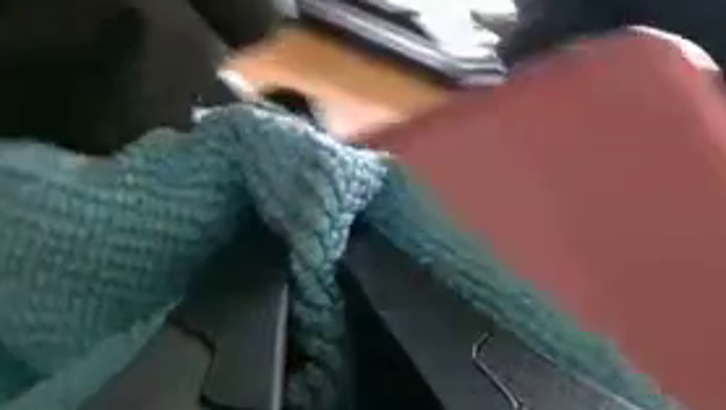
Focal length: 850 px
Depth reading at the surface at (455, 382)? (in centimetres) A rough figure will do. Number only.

7

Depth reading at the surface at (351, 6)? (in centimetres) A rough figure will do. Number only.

65

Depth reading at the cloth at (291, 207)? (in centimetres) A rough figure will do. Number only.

9

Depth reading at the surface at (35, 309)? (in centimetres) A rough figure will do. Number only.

9

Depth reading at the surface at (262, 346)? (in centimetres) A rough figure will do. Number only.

7

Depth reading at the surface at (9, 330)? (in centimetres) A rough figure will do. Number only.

9

